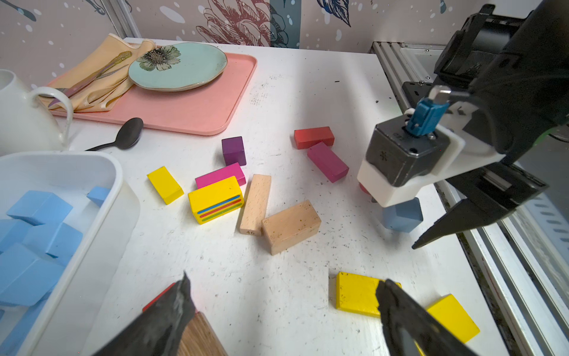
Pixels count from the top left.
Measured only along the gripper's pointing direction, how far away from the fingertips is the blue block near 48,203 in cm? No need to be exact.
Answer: 12 cm
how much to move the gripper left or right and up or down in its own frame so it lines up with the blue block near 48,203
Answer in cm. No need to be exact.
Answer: left 27 cm, then down 4 cm
